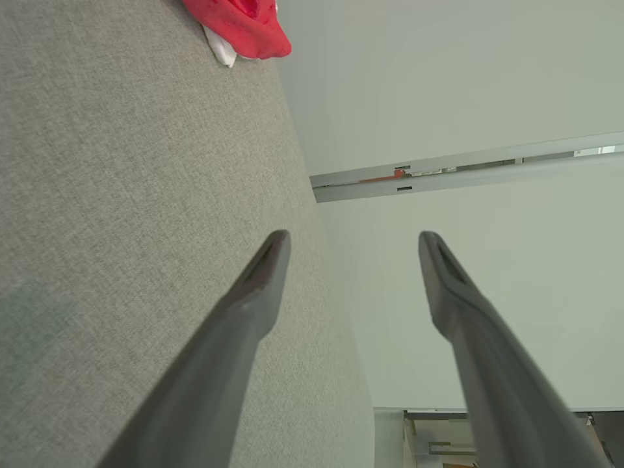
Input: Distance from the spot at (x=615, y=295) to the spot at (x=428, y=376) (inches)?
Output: About 25.0 inches, straight-line.
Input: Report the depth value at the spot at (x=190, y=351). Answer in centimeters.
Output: It's roughly 6.8 centimeters from the lens.
